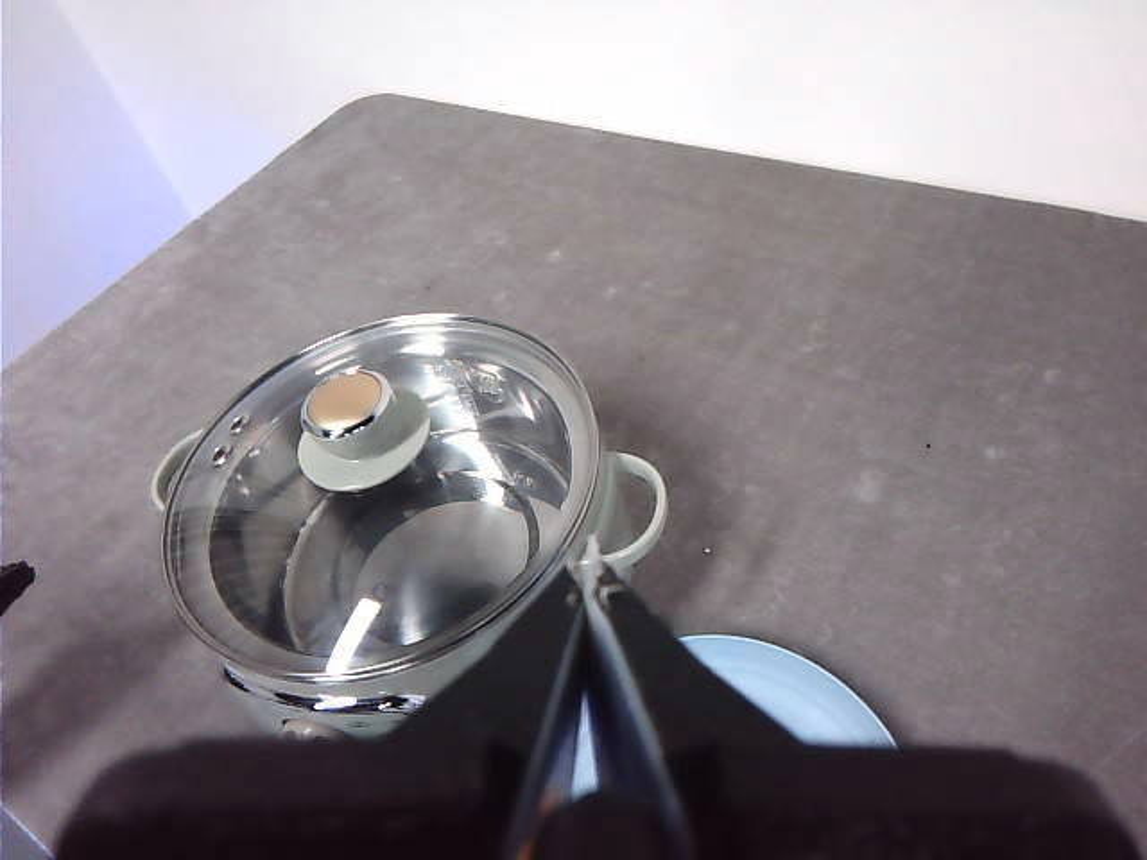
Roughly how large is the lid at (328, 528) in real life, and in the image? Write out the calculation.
True size ≈ 23.6 cm
Endpoints: (188, 623), (568, 369)
Apparent size = √((568 − 188)² + (623 − 369)²) = 457 px
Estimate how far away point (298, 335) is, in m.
0.74
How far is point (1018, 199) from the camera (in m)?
0.69
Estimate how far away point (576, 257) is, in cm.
74.4
